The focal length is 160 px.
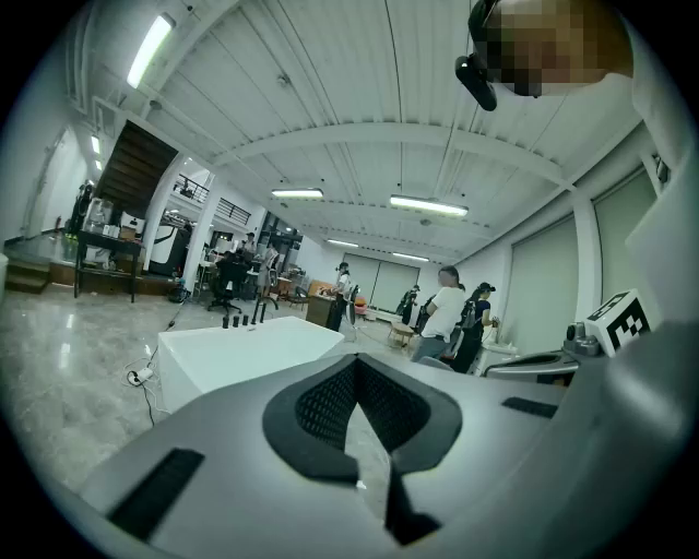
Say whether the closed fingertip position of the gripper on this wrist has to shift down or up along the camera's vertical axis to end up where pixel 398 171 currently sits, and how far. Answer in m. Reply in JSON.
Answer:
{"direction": "up", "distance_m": 1.591}

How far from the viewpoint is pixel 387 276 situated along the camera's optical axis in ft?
16.57

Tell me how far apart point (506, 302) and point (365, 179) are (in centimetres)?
319.2

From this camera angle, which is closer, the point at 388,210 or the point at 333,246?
the point at 388,210

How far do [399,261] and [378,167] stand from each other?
10.662 feet

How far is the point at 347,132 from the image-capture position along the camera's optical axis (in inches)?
59.04

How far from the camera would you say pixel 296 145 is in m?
1.72

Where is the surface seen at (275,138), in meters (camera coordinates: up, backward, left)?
(1.966, -1.772, 1.072)

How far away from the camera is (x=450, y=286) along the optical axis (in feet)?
4.66

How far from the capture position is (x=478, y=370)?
180.7cm

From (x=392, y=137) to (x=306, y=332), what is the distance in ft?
7.24

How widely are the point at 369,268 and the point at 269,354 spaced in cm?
446.5

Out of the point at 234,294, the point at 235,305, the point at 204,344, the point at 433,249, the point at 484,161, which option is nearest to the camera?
the point at 204,344

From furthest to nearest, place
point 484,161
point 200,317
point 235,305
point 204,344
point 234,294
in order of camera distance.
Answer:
point 235,305 → point 234,294 → point 200,317 → point 484,161 → point 204,344

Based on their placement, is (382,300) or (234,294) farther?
(382,300)

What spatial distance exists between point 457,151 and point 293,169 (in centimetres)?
257.1

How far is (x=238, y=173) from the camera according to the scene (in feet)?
9.28

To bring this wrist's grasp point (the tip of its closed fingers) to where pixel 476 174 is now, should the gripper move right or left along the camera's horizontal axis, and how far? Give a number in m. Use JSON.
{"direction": "right", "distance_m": 1.577}

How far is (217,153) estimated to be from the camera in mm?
2146

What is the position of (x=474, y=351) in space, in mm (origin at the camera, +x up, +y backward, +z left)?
(-1039, -1930, -1739)

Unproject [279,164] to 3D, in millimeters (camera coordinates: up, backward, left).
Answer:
(2026, -2444, 1301)

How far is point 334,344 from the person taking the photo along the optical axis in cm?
143.9

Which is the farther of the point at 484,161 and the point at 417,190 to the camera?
the point at 417,190

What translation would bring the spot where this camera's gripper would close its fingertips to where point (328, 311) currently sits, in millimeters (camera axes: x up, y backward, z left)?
(-600, -3055, 483)

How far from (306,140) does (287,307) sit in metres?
4.21

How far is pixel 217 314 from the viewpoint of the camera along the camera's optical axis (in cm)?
237.1

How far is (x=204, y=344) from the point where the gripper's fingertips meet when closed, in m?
1.12
